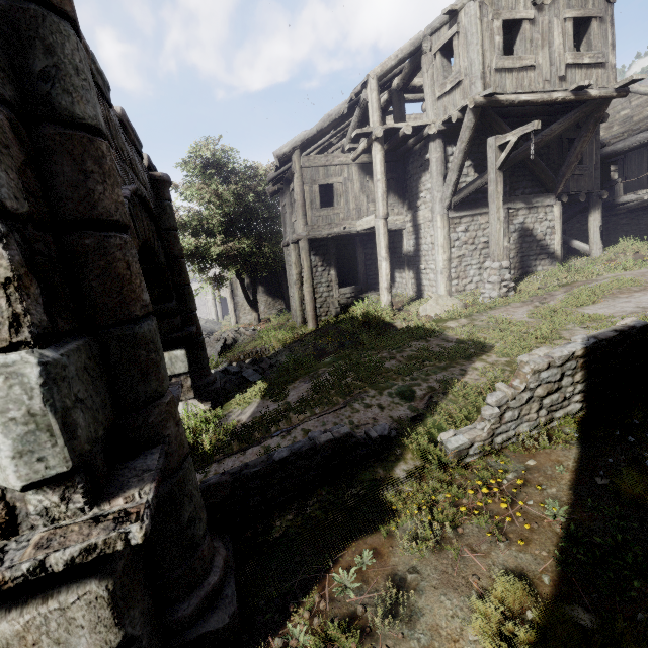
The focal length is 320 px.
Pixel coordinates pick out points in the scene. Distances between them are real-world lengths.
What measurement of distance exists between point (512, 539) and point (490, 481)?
598 millimetres

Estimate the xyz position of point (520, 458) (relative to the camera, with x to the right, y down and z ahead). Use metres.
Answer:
(2.33, 1.59, 3.84)

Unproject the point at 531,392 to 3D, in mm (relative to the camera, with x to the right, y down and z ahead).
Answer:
(2481, 819, 3883)

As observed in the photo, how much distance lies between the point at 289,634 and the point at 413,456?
6.87 ft

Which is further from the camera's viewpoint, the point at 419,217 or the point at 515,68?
the point at 419,217

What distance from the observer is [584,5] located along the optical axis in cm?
955

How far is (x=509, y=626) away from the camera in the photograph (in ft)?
7.45

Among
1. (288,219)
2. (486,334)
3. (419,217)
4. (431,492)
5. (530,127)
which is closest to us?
(431,492)

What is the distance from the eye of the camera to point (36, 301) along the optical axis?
1621 mm

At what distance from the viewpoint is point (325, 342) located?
11.1 m

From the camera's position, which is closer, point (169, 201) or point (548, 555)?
point (548, 555)

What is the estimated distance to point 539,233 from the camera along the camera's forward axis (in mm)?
12648

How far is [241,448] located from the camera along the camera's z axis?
5426 millimetres

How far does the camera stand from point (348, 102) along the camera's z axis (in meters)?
12.0

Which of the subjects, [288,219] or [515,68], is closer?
[515,68]

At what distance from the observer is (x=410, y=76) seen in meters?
12.3

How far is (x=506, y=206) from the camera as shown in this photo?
12188mm

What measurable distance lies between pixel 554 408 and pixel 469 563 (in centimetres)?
226

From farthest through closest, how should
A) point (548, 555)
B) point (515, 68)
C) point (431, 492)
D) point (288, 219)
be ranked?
point (288, 219) > point (515, 68) > point (431, 492) > point (548, 555)

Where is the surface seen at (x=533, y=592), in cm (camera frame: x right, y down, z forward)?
(156, 201, 242)

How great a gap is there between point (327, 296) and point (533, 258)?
29.2 ft

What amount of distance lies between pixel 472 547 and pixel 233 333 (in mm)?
18553

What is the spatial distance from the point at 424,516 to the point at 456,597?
683mm
